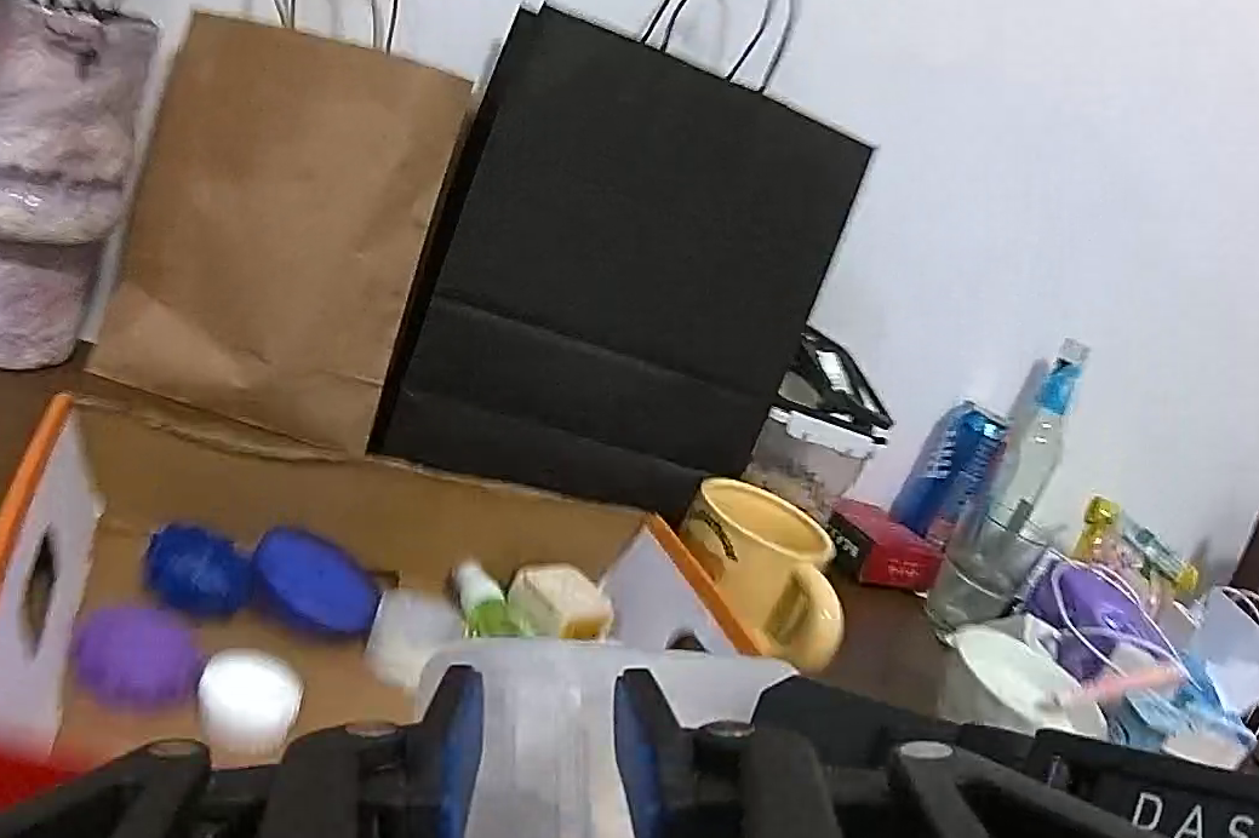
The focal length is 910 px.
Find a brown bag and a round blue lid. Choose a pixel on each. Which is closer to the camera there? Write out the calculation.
Brown bag: pixel (292, 176), depth ≈ 55.5 cm
Round blue lid: pixel (313, 580), depth ≈ 41.0 cm
Comparison: 41.0 < 55.5
Closer to the camera: round blue lid
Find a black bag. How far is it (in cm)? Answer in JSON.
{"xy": [642, 219], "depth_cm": 56.4}
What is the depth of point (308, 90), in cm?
54.1
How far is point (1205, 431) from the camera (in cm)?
88.4
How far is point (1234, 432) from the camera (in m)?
0.897
